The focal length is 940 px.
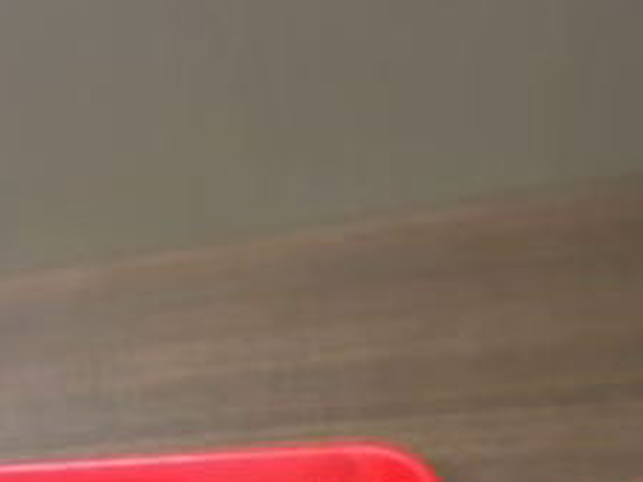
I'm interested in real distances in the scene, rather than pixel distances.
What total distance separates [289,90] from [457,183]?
0.409 feet

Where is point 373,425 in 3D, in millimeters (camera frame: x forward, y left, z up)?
(434, -24, -87)

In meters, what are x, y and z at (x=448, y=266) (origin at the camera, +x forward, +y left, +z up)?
(0.555, -0.075, -0.016)

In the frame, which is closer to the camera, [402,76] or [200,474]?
[200,474]

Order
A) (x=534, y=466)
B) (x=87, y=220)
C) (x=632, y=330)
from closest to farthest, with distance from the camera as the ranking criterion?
(x=534, y=466) → (x=632, y=330) → (x=87, y=220)

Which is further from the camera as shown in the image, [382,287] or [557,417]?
[382,287]

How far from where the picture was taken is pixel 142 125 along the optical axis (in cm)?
64.5

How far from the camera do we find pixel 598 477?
1.193ft

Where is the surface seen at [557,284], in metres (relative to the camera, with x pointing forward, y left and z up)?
(0.505, -0.128, -0.024)

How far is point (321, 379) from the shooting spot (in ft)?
1.58

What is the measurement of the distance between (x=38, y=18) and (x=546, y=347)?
0.39m

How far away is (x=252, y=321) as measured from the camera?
559 millimetres

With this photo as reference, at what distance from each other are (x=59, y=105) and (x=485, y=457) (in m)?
0.40

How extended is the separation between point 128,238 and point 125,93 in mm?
109

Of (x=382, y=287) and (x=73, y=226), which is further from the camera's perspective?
(x=73, y=226)

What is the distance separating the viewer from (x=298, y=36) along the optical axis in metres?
0.60

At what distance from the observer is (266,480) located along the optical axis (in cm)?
40.4

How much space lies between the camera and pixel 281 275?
1.987 feet

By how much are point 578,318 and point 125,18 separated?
0.34 metres

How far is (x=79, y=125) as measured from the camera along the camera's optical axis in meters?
0.66

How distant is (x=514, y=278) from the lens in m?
0.52

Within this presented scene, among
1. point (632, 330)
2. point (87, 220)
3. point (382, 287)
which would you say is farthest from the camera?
point (87, 220)
